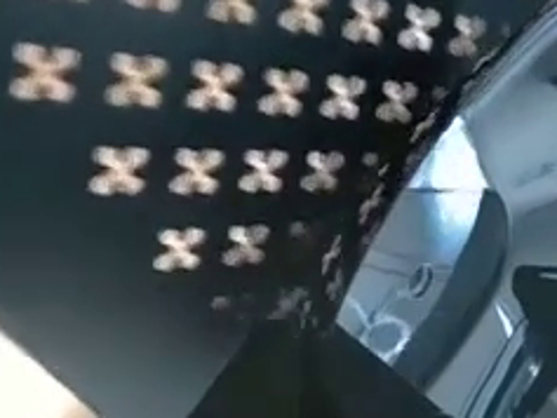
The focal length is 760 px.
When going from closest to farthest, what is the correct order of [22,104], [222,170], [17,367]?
[22,104]
[222,170]
[17,367]

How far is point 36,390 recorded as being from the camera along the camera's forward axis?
268 millimetres

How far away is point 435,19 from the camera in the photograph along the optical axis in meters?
0.116

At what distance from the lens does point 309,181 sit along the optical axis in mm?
114

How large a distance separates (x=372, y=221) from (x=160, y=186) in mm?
36

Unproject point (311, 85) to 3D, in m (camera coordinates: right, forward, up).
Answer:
(0.004, 0.106, 0.017)

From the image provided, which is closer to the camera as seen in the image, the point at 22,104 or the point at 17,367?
the point at 22,104

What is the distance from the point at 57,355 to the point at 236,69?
4.4 centimetres

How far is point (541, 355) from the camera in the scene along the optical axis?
0.418 ft

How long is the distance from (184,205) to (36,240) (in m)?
0.021

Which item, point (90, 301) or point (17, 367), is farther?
point (17, 367)

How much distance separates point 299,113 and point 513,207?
3.9 centimetres

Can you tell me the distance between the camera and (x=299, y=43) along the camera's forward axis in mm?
102

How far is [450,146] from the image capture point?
0.115 m

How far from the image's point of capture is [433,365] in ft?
0.398

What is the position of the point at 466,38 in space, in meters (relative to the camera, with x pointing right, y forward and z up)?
(0.029, 0.122, 0.027)

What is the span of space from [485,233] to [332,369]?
1.78 inches

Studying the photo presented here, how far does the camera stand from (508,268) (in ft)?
0.406

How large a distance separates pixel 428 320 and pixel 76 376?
0.178 feet

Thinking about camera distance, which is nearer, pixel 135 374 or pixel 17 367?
pixel 135 374

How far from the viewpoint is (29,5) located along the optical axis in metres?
0.078

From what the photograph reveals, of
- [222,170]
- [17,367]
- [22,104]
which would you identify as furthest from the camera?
[17,367]

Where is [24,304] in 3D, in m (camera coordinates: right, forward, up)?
(-0.032, 0.092, -0.012)
